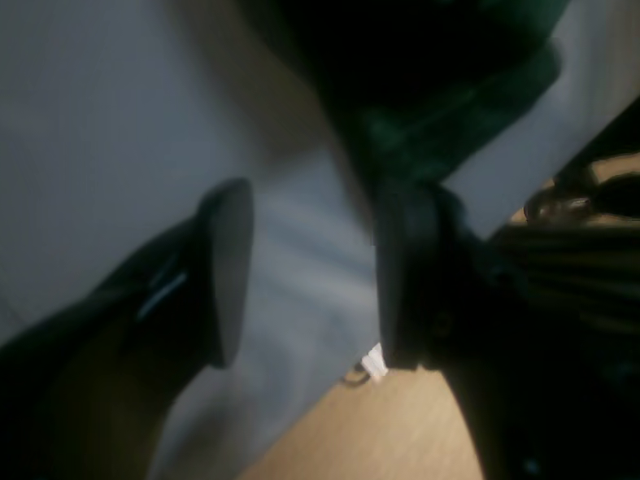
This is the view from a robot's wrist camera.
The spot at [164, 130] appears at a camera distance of 0.137m.
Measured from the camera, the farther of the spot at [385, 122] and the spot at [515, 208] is the spot at [515, 208].
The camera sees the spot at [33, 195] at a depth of 0.127m.
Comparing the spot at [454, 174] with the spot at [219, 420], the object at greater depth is the spot at [454, 174].
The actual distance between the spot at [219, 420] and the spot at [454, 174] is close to 0.125m.
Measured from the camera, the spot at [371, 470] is 1.013m away.
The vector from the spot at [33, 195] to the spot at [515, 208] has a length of 0.176m.
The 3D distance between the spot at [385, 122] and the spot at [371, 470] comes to 1.033m.
